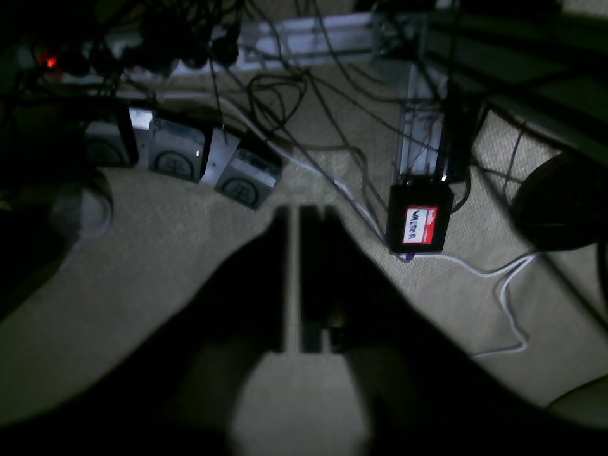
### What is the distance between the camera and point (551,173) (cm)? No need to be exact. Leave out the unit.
66

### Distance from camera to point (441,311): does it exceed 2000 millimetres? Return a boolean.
False

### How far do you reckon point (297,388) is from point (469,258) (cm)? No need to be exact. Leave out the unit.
57

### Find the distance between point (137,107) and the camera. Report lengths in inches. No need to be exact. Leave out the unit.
23

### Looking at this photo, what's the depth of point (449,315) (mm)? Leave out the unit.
892

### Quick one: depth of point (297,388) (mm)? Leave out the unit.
952

